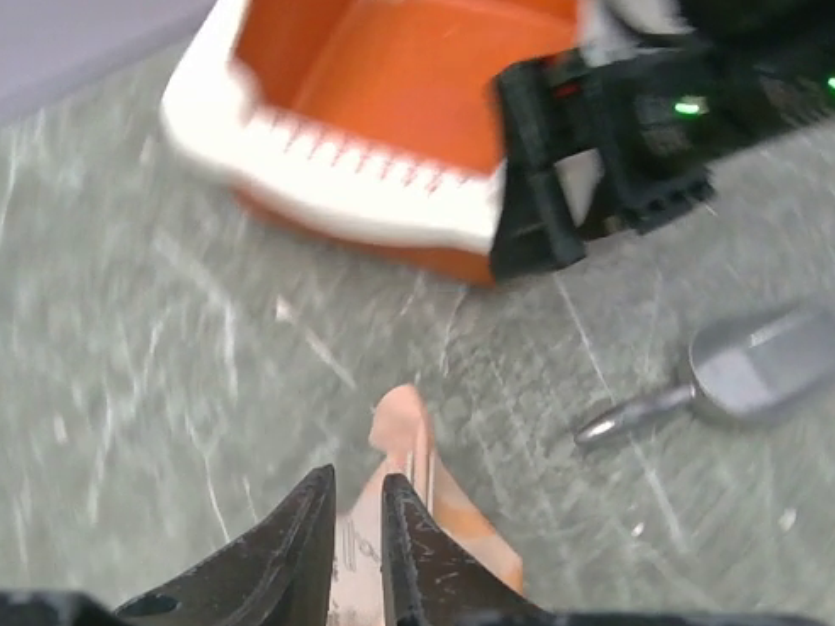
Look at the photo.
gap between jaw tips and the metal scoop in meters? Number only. 0.416
